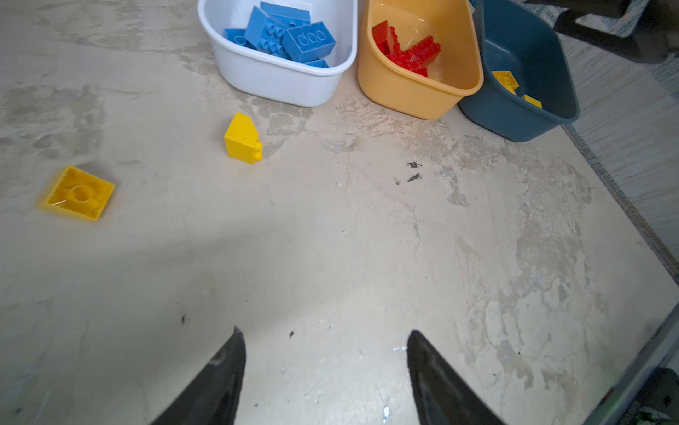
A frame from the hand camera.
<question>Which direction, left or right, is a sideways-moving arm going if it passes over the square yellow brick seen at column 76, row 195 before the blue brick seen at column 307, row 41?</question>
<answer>right</answer>
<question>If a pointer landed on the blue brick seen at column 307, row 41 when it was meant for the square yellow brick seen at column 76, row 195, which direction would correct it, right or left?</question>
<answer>left</answer>
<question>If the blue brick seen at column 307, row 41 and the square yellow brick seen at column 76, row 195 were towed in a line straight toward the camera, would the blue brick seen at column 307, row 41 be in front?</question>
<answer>no</answer>
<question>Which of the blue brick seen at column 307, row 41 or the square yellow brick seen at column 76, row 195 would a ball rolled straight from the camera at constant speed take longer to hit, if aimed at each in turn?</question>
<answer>the blue brick</answer>
